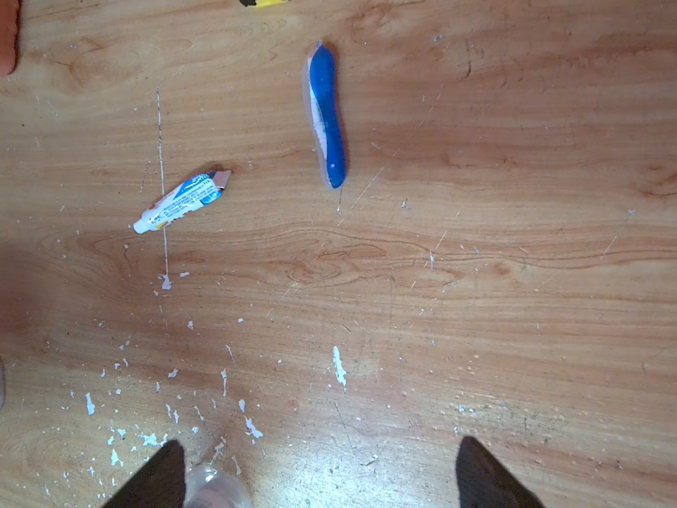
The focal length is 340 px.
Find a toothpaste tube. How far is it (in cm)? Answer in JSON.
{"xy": [183, 202], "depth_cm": 29.0}
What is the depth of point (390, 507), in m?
0.246
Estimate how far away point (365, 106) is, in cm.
26.6
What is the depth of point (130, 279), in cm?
32.1
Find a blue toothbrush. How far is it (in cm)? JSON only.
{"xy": [325, 114], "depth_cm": 26.2}
